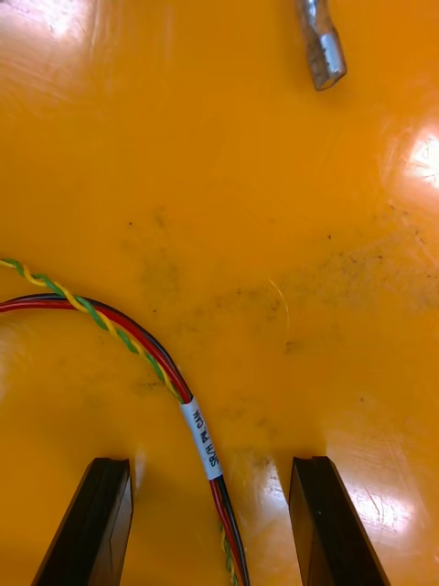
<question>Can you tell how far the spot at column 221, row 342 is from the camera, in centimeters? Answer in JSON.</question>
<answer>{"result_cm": 9.1}</answer>
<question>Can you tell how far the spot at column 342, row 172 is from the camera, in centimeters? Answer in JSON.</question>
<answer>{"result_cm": 8.1}</answer>
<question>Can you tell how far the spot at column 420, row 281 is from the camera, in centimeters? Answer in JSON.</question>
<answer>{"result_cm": 8.8}</answer>
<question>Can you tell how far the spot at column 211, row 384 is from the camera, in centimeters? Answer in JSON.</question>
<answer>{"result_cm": 9.5}</answer>
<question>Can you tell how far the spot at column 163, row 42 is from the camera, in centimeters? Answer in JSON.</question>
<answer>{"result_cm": 7.3}</answer>
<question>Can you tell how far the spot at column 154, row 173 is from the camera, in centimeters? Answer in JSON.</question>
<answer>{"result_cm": 8.0}</answer>
